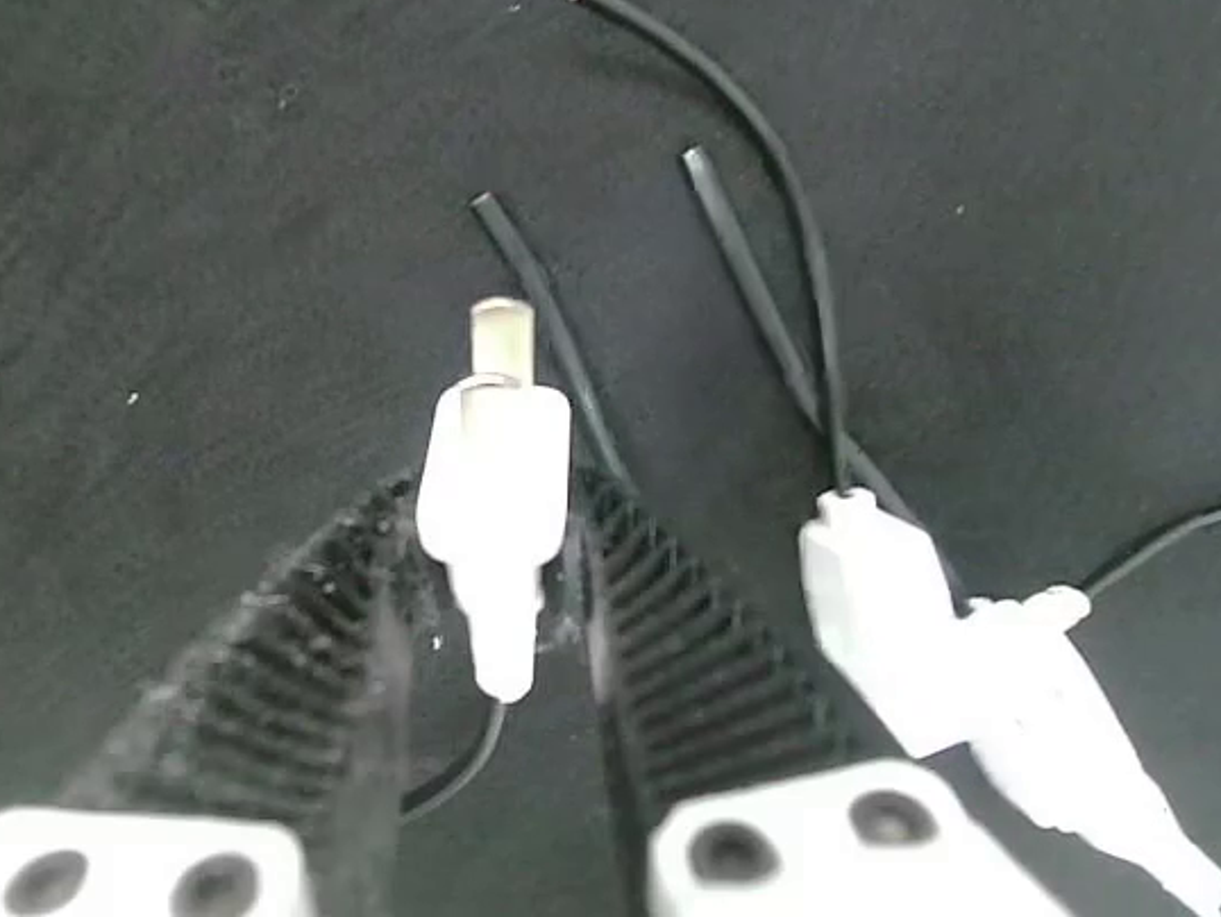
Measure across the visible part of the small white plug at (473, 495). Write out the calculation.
True span: about 1.8 cm
Edges: (421, 488), (567, 508)
Apparent span = sqrt((567 - 421)^2 + (508 - 488)^2) = 147 px
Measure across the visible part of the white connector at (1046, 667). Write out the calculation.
True span: about 4.9 cm
Edges: (987, 775), (1086, 596)
Apparent span = sqrt((1086 - 987)^2 + (775 - 596)^2) = 205 px
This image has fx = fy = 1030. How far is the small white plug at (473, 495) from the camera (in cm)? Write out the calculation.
Distance = focal length * true span / apparent span = 1030 * 1.8 / 147 = 12.6 cm
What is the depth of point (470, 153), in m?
0.199
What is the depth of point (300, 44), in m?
0.187
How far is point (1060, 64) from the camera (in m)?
0.228
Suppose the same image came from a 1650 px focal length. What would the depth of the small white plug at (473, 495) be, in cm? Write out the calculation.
Distance = focal length * true span / apparent span = 1650 * 1.8 / 147 = 20.2 cm
